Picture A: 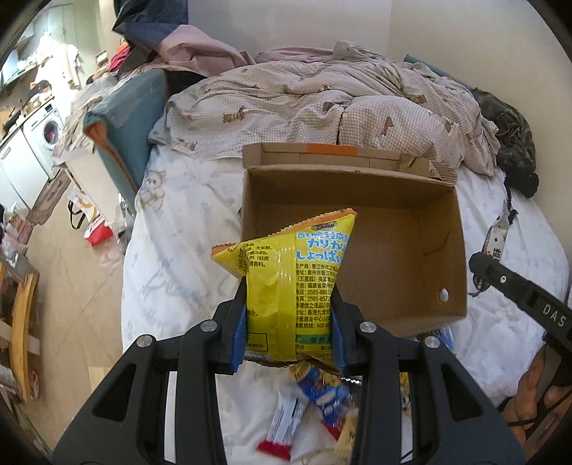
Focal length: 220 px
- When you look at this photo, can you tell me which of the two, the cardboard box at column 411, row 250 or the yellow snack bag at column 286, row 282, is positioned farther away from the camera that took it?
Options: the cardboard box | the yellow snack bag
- the cardboard box
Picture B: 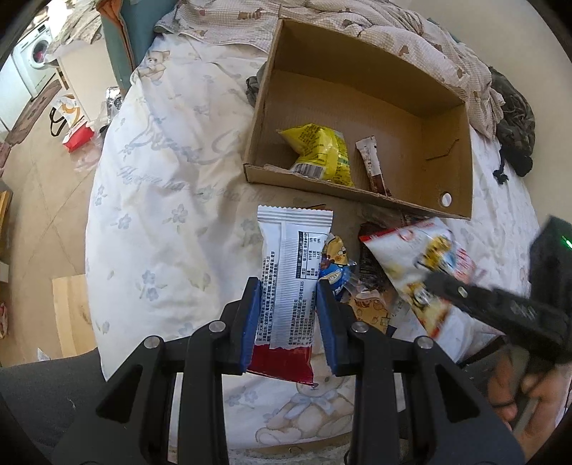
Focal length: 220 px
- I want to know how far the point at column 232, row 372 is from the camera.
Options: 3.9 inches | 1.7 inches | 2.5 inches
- 2.5 inches
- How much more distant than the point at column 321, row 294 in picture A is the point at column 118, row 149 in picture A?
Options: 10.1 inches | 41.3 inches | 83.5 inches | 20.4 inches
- 10.1 inches
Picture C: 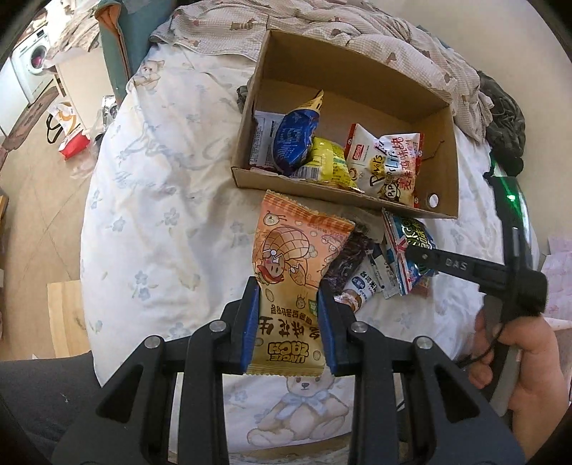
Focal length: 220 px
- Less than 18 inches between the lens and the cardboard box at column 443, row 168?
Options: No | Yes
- Yes
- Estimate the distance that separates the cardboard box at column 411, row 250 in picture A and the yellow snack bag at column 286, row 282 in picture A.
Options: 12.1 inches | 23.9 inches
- 12.1 inches
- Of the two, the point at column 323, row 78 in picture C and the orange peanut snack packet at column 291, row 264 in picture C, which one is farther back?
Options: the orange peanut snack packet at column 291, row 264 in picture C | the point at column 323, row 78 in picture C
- the point at column 323, row 78 in picture C
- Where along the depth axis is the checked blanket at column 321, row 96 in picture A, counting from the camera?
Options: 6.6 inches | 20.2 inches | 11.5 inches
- 20.2 inches
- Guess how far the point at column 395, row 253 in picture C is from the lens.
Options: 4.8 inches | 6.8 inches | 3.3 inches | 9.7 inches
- 9.7 inches
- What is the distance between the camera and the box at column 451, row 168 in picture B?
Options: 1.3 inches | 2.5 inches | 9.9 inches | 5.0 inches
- 9.9 inches
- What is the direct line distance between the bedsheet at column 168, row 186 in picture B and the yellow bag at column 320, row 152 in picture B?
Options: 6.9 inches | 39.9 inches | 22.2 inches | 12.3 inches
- 6.9 inches
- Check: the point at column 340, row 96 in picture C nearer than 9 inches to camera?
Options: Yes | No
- No
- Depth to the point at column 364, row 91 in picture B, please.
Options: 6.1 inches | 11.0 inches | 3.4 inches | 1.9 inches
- 11.0 inches
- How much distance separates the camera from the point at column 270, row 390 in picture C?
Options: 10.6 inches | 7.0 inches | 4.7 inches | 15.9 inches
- 7.0 inches
